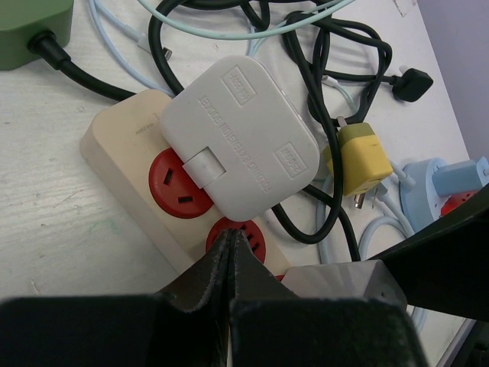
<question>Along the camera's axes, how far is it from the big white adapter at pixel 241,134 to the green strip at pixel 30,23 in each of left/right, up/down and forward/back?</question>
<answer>Left by 8.8 centimetres, up by 4.6 centimetres, back by 0.5 centimetres.</answer>
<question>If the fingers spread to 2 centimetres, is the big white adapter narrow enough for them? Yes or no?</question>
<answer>No.</answer>
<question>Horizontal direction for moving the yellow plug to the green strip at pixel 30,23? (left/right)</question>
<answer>Left.</answer>
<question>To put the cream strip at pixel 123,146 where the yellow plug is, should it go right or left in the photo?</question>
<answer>Right.</answer>
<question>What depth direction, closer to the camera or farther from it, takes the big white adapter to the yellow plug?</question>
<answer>Farther.</answer>
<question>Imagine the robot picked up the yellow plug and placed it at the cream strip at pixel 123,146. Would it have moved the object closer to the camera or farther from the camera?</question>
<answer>Closer.</answer>
